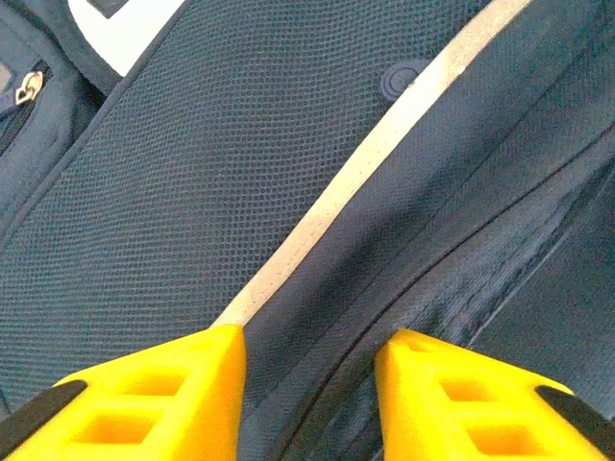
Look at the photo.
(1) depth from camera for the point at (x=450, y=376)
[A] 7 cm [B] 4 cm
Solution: A
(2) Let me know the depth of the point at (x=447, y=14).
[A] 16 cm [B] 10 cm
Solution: B
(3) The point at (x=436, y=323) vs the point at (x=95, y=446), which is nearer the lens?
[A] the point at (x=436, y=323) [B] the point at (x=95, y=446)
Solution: B
